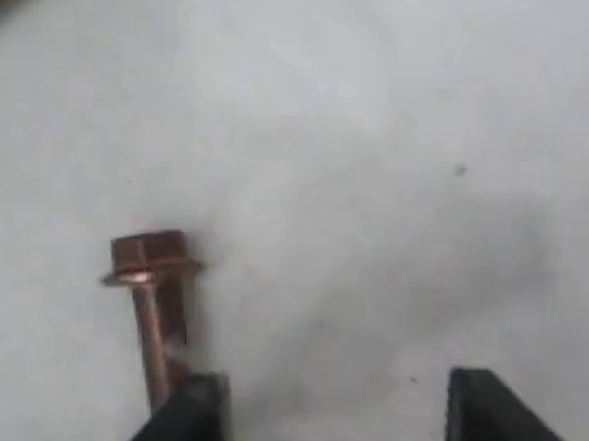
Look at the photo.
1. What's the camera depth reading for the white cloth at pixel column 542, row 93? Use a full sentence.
Relative to the camera, the white cloth at pixel column 542, row 93 sits at a depth of 0.189 m.
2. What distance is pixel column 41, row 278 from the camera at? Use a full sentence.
Measured from the camera, pixel column 41, row 278 is 0.170 m away.
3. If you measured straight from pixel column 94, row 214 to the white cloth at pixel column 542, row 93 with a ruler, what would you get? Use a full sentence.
A straight line from pixel column 94, row 214 to the white cloth at pixel column 542, row 93 would be 0.106 m long.
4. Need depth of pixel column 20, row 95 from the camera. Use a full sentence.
The z-distance from the camera to pixel column 20, row 95 is 0.174 m.
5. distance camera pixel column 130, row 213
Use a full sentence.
In this image, the depth of pixel column 130, row 213 is roughly 0.174 m.
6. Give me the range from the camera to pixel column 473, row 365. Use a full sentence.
The scene depth at pixel column 473, row 365 is 0.179 m.
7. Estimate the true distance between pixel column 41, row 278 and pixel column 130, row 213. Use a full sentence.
The distance of pixel column 41, row 278 from pixel column 130, row 213 is about 0.022 m.
